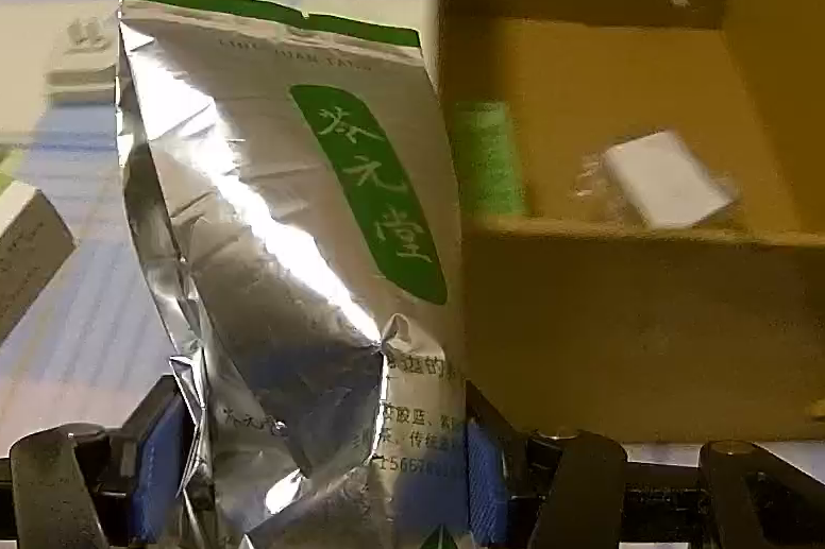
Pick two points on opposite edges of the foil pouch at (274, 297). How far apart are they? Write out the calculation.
Real size ≈ 4.9 cm
Edges: (157, 304), (455, 287)
Size in the image = √((455 - 157)² + (304 - 287)²) = 298 px
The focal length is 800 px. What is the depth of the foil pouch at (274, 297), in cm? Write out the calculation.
Distance = focal length × real size / size in the image = 800 × 4.9 / 298 = 13.2 cm
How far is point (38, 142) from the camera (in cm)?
49.2
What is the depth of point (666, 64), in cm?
49.6
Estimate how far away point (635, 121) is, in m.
0.46
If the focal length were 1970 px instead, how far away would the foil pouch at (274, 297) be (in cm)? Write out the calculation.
Distance = focal length × real size / size in the image = 1970 × 4.9 / 298 = 32.4 cm
